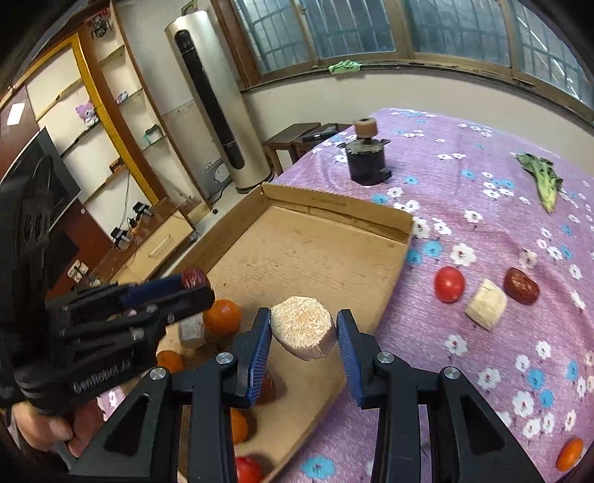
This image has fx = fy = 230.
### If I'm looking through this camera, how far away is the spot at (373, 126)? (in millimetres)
Roughly 262 millimetres.

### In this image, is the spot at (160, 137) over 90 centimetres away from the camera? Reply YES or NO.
YES

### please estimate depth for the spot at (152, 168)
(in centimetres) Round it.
I'd estimate 150 centimetres.

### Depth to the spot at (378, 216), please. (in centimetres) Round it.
22 centimetres or so.

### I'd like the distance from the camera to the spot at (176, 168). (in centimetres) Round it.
Close to 168 centimetres.

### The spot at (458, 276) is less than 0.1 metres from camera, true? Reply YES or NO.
NO

